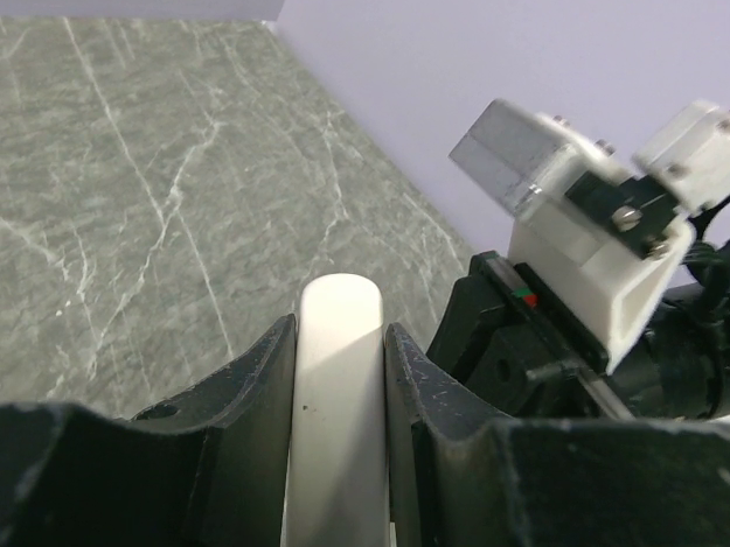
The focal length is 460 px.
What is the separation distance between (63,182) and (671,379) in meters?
0.479

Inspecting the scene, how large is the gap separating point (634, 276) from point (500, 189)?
0.145ft

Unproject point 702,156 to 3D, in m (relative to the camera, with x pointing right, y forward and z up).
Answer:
(0.071, 0.096, 0.025)

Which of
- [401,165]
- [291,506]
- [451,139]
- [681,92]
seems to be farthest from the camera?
[401,165]

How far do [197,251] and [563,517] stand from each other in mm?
462

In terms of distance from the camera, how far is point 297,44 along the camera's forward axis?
80.0 cm

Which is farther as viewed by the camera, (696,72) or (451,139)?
(451,139)

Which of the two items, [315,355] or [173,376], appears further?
[173,376]

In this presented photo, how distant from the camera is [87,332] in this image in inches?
14.01

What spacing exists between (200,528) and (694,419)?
0.185 metres

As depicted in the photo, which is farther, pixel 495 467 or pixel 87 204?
pixel 87 204

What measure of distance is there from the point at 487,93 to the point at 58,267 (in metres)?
0.574

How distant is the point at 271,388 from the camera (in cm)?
10.0

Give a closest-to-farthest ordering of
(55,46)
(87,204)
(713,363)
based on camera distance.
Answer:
(713,363), (87,204), (55,46)

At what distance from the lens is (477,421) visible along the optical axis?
72mm

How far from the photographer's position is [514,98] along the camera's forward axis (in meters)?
0.639

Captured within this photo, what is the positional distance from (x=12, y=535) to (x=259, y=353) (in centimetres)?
7.8

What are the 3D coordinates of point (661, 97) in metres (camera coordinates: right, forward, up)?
(0.357, 0.547, 0.212)

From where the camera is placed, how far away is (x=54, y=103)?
460mm

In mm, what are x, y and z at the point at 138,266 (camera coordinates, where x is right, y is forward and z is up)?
(-205, 410, 6)

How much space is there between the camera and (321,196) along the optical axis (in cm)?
60.1

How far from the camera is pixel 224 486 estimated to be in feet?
0.223

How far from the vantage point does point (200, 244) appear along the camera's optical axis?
45.9cm
